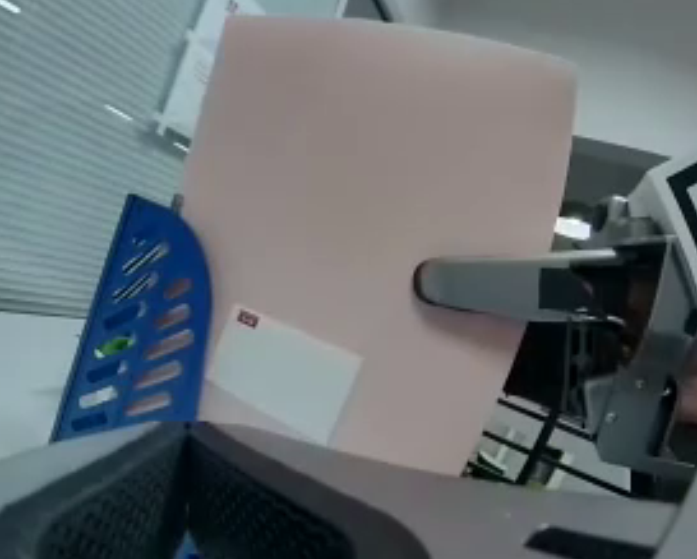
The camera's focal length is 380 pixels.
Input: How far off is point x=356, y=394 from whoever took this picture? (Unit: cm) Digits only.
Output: 23.7
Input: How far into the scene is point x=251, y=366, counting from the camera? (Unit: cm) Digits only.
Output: 24.3
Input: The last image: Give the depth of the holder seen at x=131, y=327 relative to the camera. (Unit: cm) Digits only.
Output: 25.1
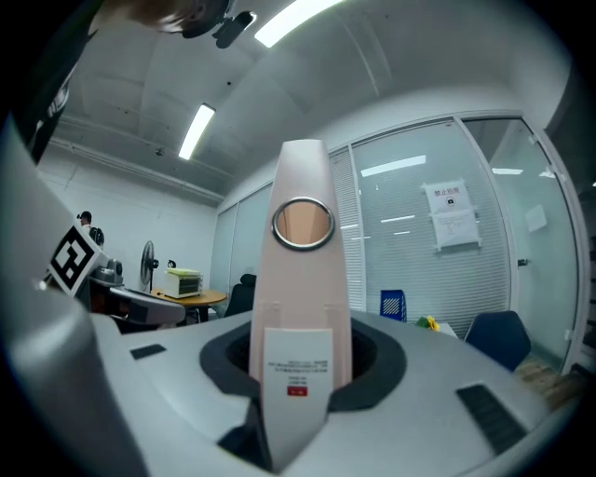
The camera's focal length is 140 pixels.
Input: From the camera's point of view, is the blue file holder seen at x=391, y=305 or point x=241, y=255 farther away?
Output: point x=241, y=255
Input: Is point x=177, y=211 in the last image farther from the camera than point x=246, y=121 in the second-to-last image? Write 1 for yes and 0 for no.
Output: 1
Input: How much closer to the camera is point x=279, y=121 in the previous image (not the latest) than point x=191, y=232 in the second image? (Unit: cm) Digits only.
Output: 239.5
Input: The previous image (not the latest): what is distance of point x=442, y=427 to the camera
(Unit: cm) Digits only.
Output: 23.1
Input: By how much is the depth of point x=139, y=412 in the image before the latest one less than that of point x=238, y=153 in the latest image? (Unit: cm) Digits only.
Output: 241.6
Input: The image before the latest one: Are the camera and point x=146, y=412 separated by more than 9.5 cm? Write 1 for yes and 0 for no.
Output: 1
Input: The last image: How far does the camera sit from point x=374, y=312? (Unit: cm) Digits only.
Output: 89.8
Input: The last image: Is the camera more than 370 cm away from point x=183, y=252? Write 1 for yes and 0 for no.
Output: 0
